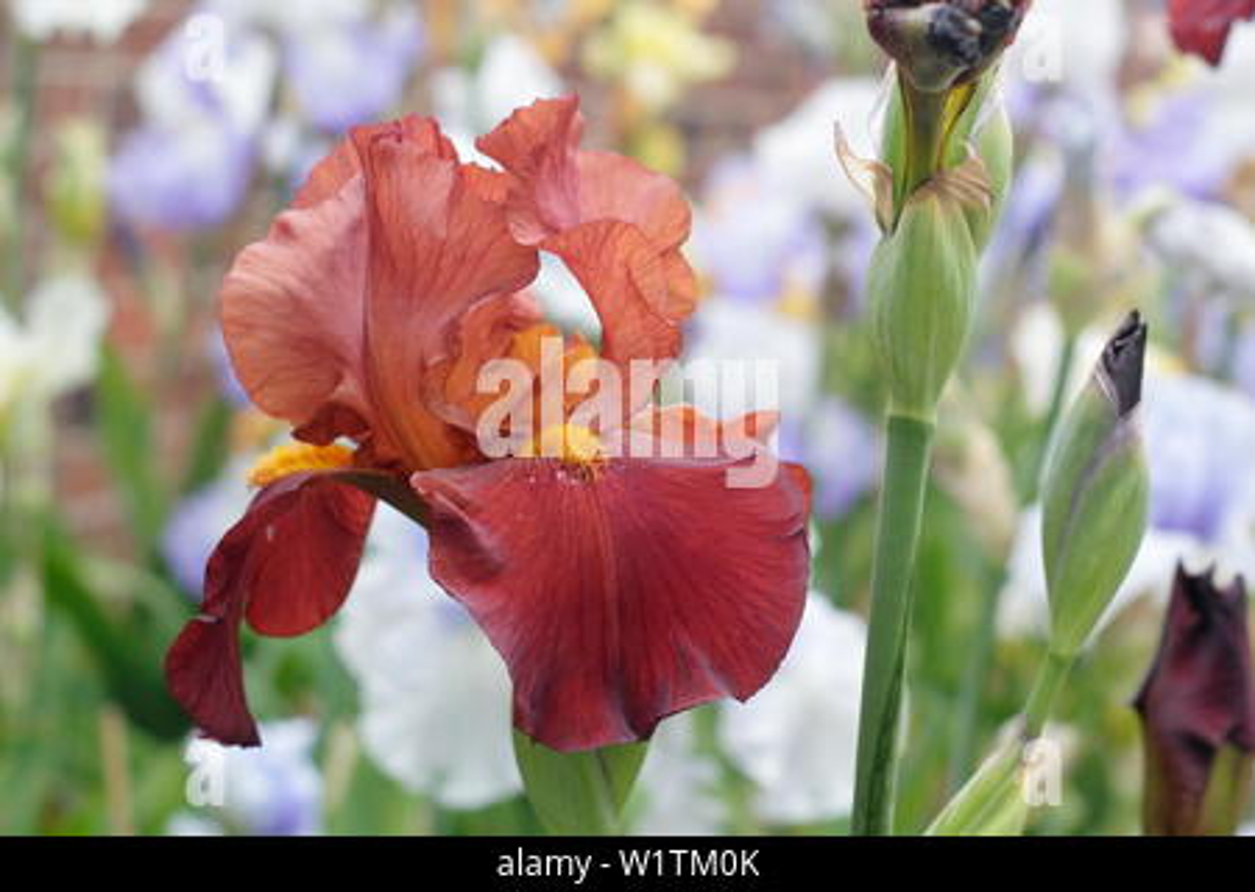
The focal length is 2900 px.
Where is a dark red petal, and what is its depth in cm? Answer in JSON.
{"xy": [620, 586], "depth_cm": 50.3}
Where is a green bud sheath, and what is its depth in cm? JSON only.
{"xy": [1094, 491], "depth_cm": 56.5}
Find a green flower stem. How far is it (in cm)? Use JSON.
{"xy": [888, 623], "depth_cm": 54.6}
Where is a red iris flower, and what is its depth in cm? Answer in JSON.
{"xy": [408, 416], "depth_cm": 54.3}
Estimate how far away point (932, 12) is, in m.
0.505
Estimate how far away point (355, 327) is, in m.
0.538
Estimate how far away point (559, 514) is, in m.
0.511
